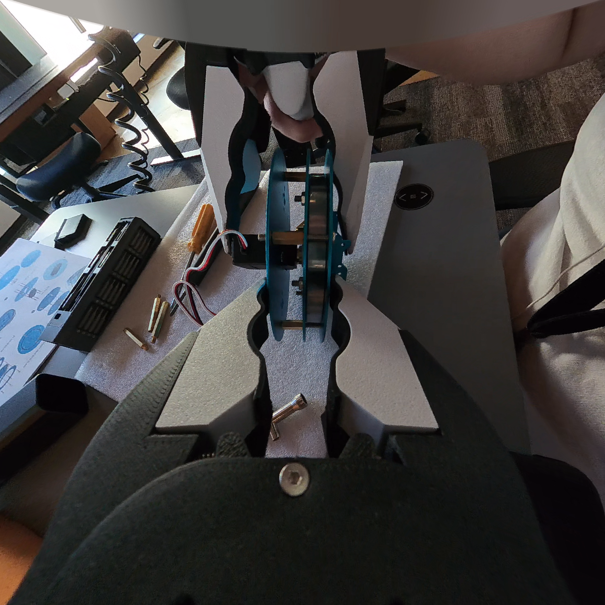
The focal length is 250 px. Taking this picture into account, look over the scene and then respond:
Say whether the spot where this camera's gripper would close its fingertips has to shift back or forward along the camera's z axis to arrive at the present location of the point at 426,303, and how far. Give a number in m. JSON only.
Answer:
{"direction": "forward", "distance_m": 0.041}

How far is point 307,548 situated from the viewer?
0.042 meters

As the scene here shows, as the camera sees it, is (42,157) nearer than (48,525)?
No

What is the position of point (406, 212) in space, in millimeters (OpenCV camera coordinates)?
(98, -85, 240)

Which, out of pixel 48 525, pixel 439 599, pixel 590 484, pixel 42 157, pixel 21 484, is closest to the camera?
pixel 439 599

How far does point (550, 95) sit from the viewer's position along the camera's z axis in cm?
116.2

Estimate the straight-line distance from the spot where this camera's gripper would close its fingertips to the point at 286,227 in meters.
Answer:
0.033

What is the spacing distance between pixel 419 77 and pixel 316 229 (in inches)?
82.11

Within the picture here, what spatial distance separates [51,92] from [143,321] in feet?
4.599

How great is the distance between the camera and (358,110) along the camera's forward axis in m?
0.132

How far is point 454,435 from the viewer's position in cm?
6.1

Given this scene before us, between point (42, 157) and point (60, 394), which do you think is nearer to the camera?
point (60, 394)

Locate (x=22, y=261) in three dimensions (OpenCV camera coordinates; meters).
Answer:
(-0.469, -0.069, 0.425)

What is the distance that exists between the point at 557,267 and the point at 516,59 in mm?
210

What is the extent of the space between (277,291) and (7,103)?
5.839 feet

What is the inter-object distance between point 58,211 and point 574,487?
788 millimetres

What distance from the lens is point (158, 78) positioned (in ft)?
11.175

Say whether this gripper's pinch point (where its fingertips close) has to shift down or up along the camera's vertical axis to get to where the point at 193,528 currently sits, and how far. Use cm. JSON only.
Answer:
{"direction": "down", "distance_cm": 5.4}

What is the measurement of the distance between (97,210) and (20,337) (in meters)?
0.251

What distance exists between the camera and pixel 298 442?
17.5 cm

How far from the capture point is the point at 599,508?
113mm

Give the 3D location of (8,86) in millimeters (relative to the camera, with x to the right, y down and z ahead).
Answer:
(-1603, -1181, 1386)

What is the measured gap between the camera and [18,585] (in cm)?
15.1

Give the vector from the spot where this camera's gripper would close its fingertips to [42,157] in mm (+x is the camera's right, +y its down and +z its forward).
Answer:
(-1062, -579, 883)

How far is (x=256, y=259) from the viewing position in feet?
0.529

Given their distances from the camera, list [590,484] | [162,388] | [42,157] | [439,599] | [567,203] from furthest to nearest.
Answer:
[42,157] → [567,203] → [590,484] → [162,388] → [439,599]

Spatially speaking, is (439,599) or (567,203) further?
(567,203)
